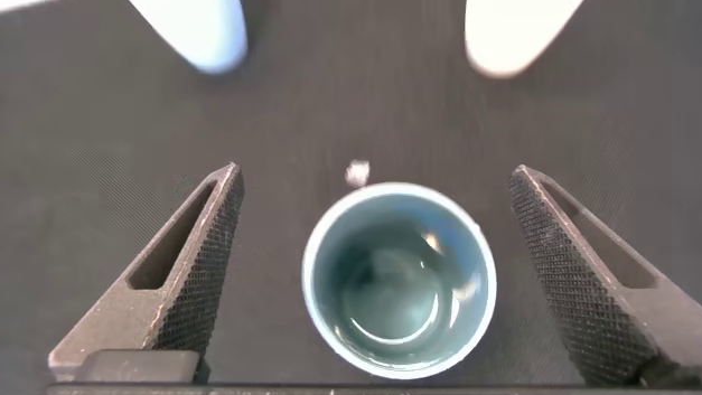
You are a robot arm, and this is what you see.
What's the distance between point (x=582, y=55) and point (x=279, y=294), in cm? 29.0 centimetres
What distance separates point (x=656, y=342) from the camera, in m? 0.065 metres
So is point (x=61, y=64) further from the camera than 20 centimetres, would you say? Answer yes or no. Yes
